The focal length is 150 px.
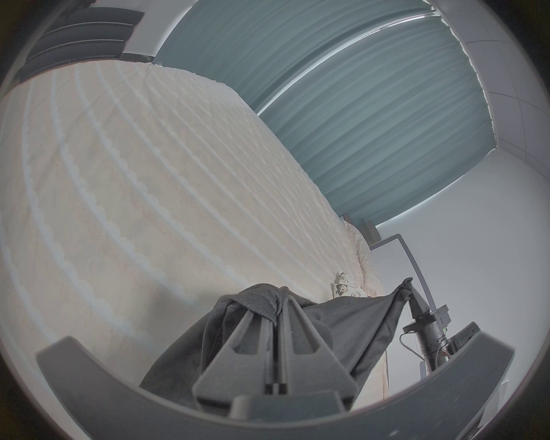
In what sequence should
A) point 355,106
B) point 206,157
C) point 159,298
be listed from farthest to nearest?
point 355,106, point 206,157, point 159,298

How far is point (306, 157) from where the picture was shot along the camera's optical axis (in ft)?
4.51

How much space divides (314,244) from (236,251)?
38.2cm

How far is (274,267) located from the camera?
0.34 m

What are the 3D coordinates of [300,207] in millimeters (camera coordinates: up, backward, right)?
(57, -657, 115)

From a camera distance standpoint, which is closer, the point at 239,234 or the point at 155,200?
the point at 155,200

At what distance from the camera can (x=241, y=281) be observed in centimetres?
25.4

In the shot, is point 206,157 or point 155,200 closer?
point 155,200

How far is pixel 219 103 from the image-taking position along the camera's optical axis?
565mm

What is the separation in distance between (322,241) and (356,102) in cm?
126.6

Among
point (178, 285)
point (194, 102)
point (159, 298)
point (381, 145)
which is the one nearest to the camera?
point (159, 298)

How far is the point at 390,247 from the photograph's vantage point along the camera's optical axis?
1.26m

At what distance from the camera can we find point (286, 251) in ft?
1.33

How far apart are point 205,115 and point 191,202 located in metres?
0.38

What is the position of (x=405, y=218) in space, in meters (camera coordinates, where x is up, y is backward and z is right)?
(0.016, -1.363, 1.495)

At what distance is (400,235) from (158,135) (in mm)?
1895

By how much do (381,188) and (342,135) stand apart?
0.70 metres

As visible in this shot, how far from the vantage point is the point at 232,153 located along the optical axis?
437 mm

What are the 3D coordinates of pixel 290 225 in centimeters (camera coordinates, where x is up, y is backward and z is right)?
(-1.8, -50.1, 5.5)

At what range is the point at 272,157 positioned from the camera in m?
0.70

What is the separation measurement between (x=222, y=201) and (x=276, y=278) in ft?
0.69

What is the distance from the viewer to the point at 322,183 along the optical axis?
1.50 metres
